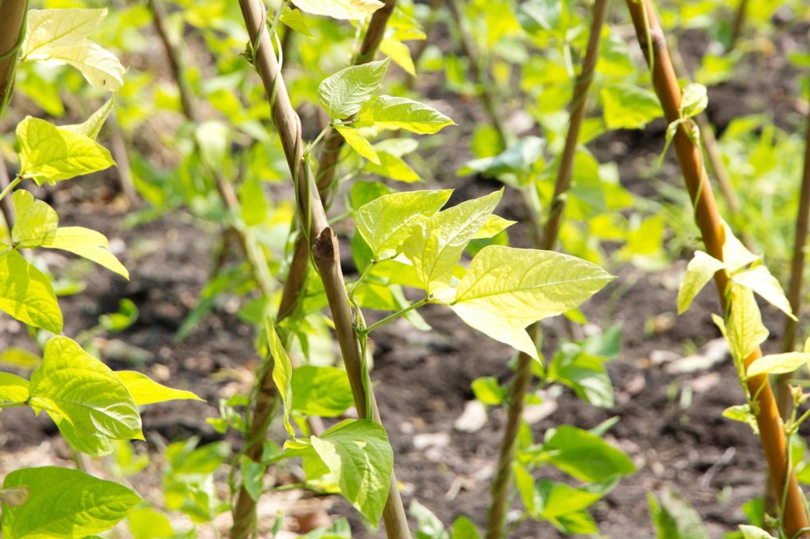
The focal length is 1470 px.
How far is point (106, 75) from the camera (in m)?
0.965
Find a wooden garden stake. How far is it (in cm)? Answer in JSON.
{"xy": [546, 243], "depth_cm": 136.2}
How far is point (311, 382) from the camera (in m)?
1.117
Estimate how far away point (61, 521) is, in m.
0.947
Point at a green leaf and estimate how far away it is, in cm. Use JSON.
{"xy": [522, 291], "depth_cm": 90.0}
